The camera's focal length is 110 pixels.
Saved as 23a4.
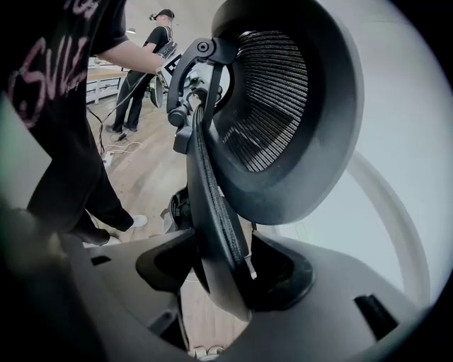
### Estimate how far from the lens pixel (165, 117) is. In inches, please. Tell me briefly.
The picture puts pixel (165, 117) at a depth of 79 inches.

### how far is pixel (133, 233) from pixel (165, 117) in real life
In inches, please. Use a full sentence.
The real-world distance between pixel (165, 117) and pixel (133, 233) is approximately 93 inches.

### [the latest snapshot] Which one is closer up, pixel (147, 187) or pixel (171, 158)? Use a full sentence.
Between pixel (171, 158) and pixel (147, 187), the nearer to the camera turns out to be pixel (147, 187).

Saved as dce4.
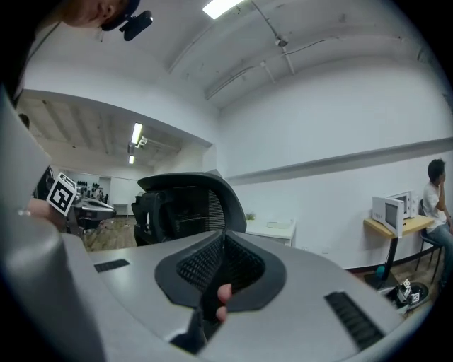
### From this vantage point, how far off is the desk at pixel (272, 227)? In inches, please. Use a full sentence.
The desk at pixel (272, 227) has a depth from the camera of 44 inches.

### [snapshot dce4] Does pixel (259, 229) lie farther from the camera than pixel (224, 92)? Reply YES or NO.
NO

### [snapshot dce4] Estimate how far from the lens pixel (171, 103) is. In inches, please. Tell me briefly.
The z-distance from the camera to pixel (171, 103) is 54 inches.

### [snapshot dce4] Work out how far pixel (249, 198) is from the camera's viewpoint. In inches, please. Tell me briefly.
In camera coordinates, pixel (249, 198) has a depth of 68 inches.

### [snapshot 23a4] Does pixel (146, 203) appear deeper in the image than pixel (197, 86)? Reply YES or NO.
YES

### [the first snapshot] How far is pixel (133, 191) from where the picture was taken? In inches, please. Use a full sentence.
As far as I can tell, pixel (133, 191) is 34 inches from the camera.

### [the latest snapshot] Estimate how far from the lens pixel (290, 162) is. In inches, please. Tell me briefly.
The camera is separated from pixel (290, 162) by 49 inches.

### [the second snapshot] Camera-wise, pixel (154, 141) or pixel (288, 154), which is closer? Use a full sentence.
Comparing pixel (154, 141) and pixel (288, 154), the smaller distance from the camera belongs to pixel (288, 154).

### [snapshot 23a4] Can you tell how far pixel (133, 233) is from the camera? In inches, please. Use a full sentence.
The distance from the camera to pixel (133, 233) comes out to 26 inches.

